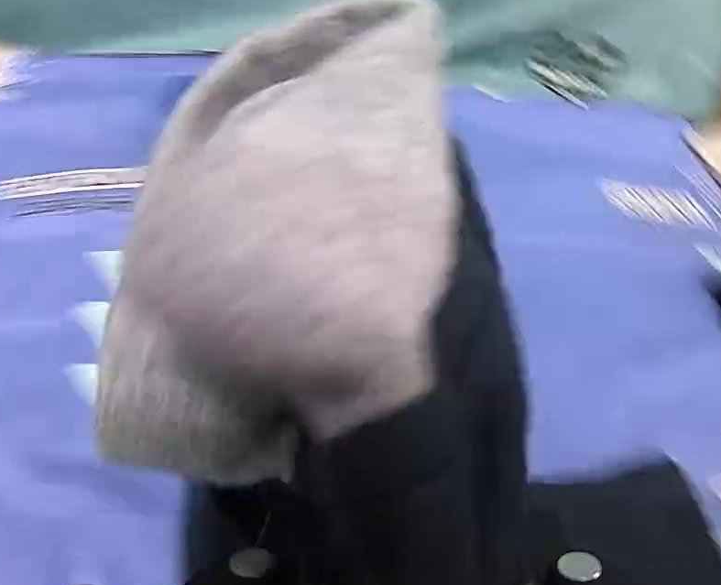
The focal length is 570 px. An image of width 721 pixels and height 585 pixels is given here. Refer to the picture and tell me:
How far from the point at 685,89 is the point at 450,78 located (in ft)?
1.465

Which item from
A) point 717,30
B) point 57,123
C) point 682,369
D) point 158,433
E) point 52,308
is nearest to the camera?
point 158,433

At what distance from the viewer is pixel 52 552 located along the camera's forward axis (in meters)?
0.221

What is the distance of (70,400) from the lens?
289 millimetres

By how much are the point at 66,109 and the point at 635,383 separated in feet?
1.825

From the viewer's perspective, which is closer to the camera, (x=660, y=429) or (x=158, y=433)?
(x=158, y=433)

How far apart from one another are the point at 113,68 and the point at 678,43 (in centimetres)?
80.4

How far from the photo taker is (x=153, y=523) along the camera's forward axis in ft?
0.807

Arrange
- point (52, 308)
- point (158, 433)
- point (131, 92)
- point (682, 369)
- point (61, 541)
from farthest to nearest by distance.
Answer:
point (131, 92) > point (682, 369) > point (52, 308) > point (61, 541) > point (158, 433)

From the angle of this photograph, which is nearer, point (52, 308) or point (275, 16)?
point (52, 308)

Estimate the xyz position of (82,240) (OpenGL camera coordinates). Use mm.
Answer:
(-203, 39, -376)

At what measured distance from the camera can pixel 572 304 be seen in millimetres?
436

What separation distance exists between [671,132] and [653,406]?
551 mm

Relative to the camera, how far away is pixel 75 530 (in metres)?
0.233

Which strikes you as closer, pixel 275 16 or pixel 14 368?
pixel 14 368

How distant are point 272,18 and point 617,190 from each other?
0.440 meters

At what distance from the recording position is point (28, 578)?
207 mm

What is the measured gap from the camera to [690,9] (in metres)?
0.691

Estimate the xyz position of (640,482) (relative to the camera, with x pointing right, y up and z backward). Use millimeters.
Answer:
(144, -99, -255)

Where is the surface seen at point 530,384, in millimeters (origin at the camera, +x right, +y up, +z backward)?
(112, -61, -359)

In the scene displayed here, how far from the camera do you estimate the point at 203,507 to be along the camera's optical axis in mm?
248

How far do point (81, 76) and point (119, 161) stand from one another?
16.8 centimetres

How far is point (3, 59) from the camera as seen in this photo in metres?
0.498
